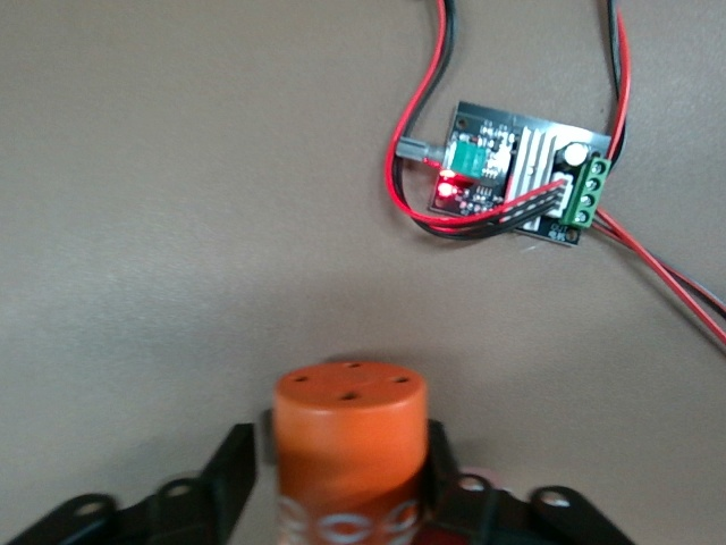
The small control board at pixel (517, 182) sits deeper in the scene than the orange cylinder at pixel (348, 427), by 2 centimeters.
The spot at pixel (543, 193) has a depth from the camera of 13 centimeters.
The distance from the camera to the spot at pixel (454, 270) comes out to 15 centimeters.
The distance between the lens and the spot at pixel (549, 461) is 15 centimeters.
From the lens, the spot at pixel (556, 455) is about 15 centimeters away.
